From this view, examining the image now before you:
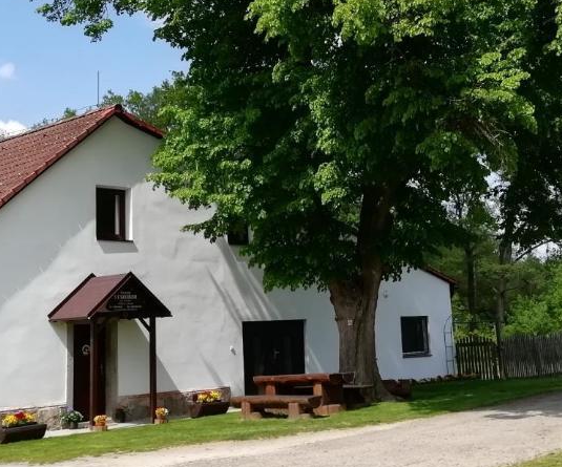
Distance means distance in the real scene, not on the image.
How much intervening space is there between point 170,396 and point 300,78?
29.6 feet

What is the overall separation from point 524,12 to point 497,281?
2899 centimetres

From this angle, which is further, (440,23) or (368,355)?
(368,355)

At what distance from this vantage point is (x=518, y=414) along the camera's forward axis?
16.8m

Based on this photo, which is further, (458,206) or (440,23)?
(458,206)

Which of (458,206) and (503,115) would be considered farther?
(458,206)

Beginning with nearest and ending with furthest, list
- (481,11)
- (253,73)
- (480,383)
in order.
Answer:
(481,11) < (253,73) < (480,383)

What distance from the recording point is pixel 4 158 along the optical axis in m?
22.5

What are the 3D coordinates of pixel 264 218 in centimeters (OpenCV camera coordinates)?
(-34, -31, 1843)

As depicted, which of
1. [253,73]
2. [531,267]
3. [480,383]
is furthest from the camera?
[531,267]

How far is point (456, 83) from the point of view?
14774 mm

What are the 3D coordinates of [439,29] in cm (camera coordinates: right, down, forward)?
(269, -345, 1501)

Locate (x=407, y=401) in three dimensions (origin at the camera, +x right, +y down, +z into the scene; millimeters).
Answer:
(2850, 3756, 20859)

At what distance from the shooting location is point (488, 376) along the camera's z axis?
28.9 meters

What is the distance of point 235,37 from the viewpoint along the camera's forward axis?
19363mm

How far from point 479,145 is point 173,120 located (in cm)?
690

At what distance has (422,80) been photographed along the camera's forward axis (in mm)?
15269

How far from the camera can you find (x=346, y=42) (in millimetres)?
16210

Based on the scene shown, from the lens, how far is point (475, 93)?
46.8ft

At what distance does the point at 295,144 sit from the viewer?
17.8m

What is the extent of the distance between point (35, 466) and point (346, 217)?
11.0 m

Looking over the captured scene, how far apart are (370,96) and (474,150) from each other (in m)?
2.16

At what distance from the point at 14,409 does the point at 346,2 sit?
11.0m
